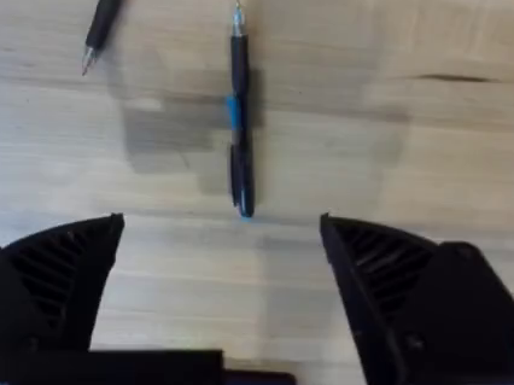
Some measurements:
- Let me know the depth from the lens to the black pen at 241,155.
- 30.4 cm.
